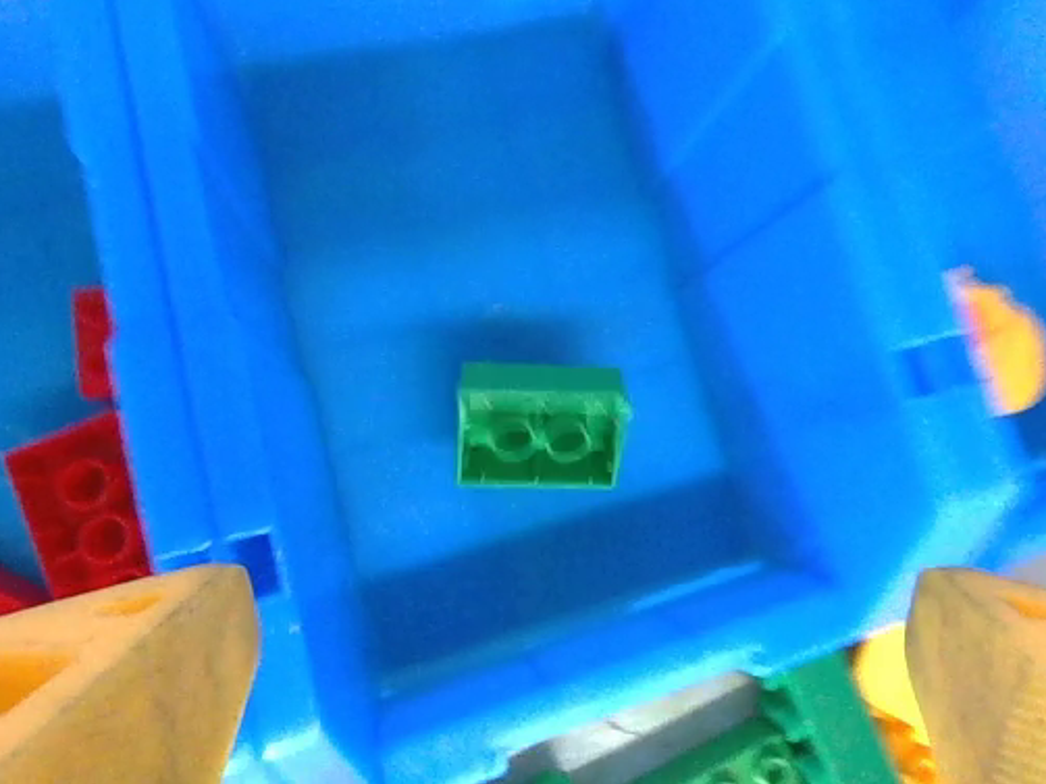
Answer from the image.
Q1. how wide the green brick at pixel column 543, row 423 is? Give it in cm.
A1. 4.8 centimeters

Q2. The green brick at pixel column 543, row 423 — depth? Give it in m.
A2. 0.240 meters

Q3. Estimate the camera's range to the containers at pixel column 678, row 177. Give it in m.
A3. 0.267 meters

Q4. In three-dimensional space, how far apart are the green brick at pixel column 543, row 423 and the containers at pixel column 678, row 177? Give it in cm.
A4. 9.1 centimeters

